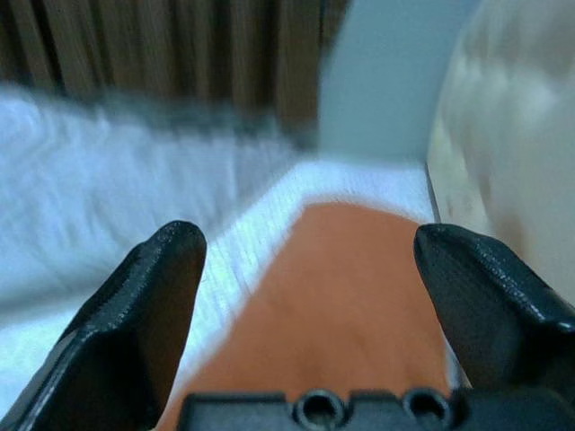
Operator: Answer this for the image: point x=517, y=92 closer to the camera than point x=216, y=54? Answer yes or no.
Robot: Yes.
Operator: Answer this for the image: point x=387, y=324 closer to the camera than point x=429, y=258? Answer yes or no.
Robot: No.
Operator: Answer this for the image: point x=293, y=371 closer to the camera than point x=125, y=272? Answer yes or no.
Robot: No.
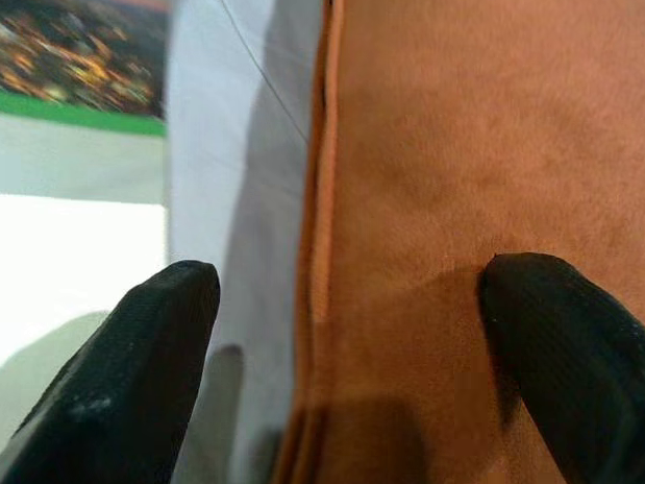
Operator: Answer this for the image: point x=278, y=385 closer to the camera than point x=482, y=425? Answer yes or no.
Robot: No.
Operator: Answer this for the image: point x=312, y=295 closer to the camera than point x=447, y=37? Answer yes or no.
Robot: Yes.
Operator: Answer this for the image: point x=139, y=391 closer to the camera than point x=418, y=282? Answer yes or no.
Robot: Yes.
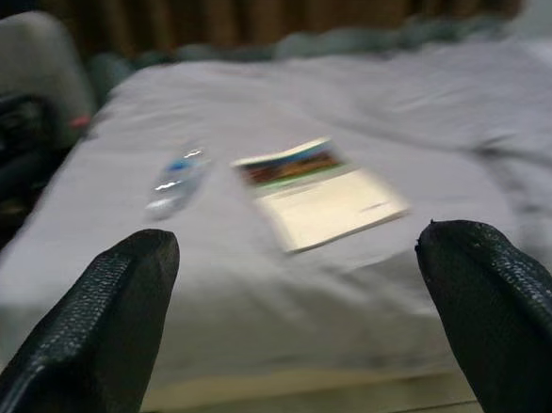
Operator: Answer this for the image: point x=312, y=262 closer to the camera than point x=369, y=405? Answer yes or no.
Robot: Yes.
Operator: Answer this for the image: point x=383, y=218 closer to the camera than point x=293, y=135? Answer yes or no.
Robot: Yes.
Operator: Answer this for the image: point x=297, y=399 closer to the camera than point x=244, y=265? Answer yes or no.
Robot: No.
